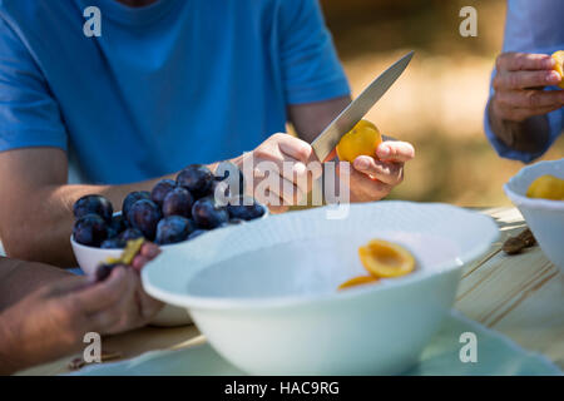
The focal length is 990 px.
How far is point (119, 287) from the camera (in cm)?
83.7
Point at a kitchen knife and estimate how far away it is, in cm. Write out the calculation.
Position in the image: (357, 108)
Endpoints: (315, 152), (412, 52)
Apparent size = sqrt((412 - 315)**2 + (152 - 52)**2) = 139 px
Real size ~ 16.1 cm
Distance = focal length * real size / apparent size = 990 * 16.1 / 139 = 114.7 cm
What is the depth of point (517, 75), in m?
1.40
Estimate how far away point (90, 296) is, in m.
0.83
